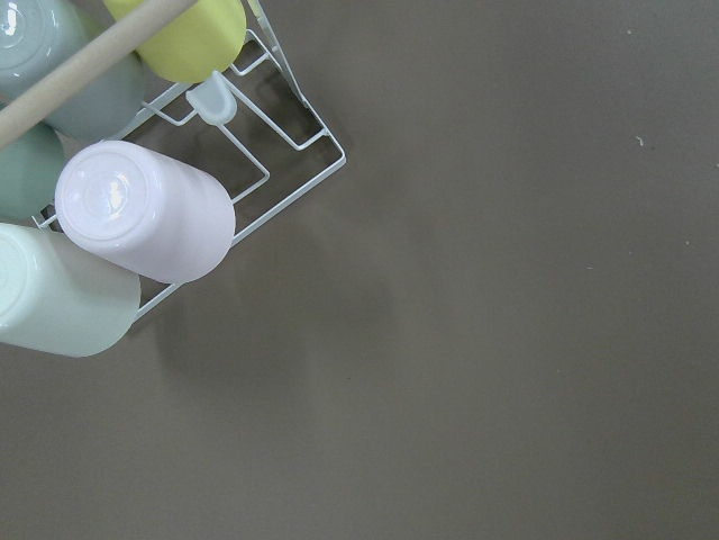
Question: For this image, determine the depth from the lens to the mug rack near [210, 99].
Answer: 25.4 centimetres.

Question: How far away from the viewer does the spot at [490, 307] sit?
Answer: 39.4 centimetres.

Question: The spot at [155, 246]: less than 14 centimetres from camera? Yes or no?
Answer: No.

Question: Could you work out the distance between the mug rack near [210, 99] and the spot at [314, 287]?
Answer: 18.1 centimetres.

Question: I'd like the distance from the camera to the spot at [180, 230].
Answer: 27.1 centimetres.

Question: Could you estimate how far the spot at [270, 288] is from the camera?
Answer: 40.5 centimetres.

